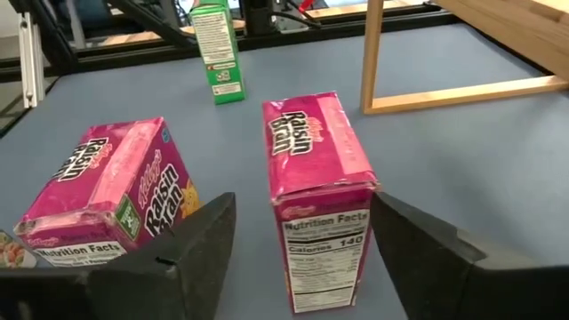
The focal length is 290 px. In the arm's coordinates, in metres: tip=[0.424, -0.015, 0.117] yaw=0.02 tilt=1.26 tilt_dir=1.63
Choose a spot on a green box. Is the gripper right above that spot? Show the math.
Green box: pixel (212, 22)
Where the gripper would land: (309, 211)
Offset right in the picture ≈ -0.089 m
Offset up in the picture ≈ 0.277 m
Picture right, in the arm's axes = (cos(yaw), sin(yaw)) = (cos(0.02), sin(0.02)) = (1.000, 0.020)
Picture up, in the arm's axes = (-sin(yaw), cos(yaw)) = (-0.020, 1.000)
Move = offset right × picture right + offset up × picture up = -0.089 × (1.000, 0.020) + 0.277 × (-0.020, 1.000) = (-0.095, 0.275) m
Goal = tip + move = (0.424, -0.015) + (-0.095, 0.275) = (0.329, 0.260) m
Distance to move = √((-0.095)² + 0.275²) = 0.291 m
Lined up (within 0.02 m)? 0.291 ≥ 0.02, so no
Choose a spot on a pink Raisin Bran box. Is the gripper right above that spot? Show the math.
Pink Raisin Bran box: pixel (323, 181)
Where the gripper would land: (309, 211)
Offset right in the picture ≈ 0.005 m
Offset up in the picture ≈ 0.004 m
Picture right, in the arm's axes = (cos(yaw), sin(yaw)) = (cos(0.02), sin(0.02)) = (1.000, 0.020)
Picture up, in the arm's axes = (-sin(yaw), cos(yaw)) = (-0.020, 1.000)
Move = offset right × picture right + offset up × picture up = 0.005 × (1.000, 0.020) + 0.004 × (-0.020, 1.000) = (0.005, 0.004) m
Goal = tip + move = (0.424, -0.015) + (0.005, 0.004) = (0.429, -0.011) m
Distance to move = √(0.005² + 0.004²) = 0.006 m
Lined up (within 0.02 m)? 0.006 < 0.02, so yes
